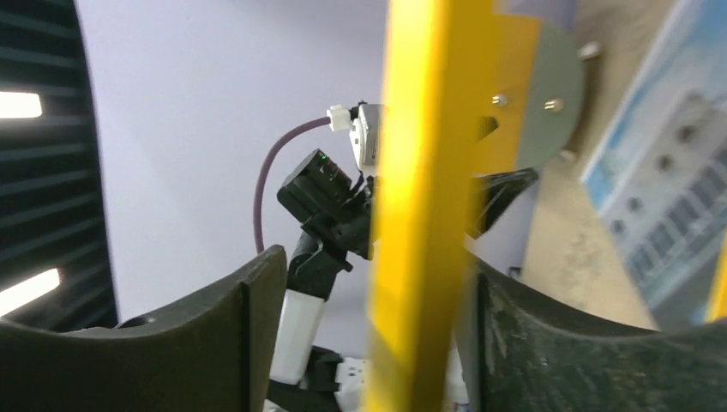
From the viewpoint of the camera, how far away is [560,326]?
0.07 meters

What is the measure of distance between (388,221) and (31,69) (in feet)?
12.35

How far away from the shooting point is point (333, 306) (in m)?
0.86

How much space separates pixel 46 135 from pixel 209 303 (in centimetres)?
369.8

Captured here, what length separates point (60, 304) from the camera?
2.95m

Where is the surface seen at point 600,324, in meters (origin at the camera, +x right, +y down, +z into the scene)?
(0.044, 0.021, 0.070)

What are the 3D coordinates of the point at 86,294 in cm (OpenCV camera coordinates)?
(-243.6, 70.4, 315.0)

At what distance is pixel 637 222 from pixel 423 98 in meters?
0.43

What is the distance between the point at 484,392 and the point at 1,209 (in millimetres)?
3545

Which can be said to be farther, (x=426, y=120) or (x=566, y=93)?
(x=566, y=93)

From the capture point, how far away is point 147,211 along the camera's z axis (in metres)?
0.81

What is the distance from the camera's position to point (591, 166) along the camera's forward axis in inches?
20.55

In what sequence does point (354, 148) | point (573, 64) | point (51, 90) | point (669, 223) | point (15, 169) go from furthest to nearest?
point (51, 90), point (15, 169), point (573, 64), point (669, 223), point (354, 148)

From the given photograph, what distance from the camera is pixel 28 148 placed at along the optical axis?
268.5cm

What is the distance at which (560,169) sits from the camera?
62.1 cm

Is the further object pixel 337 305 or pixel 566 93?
pixel 337 305

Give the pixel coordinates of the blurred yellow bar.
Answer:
(420,172)

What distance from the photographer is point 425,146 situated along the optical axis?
0.10 m
